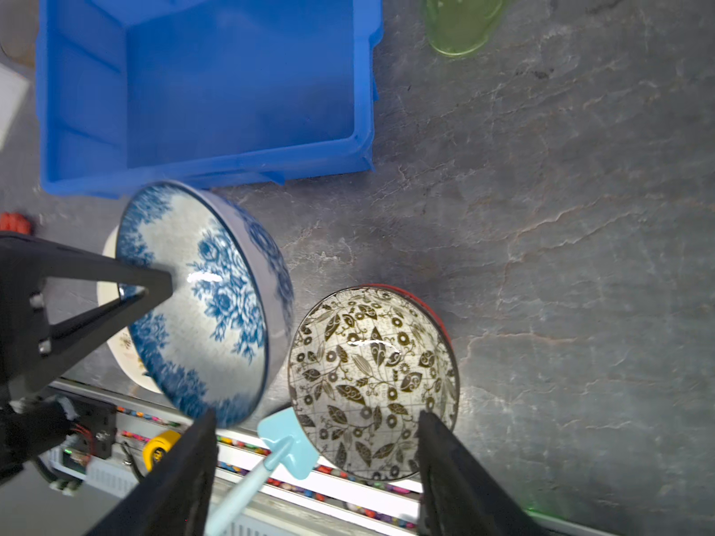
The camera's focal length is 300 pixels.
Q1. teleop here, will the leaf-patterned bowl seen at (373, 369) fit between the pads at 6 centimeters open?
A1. no

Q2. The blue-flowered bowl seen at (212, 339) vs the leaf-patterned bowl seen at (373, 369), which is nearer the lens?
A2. the blue-flowered bowl

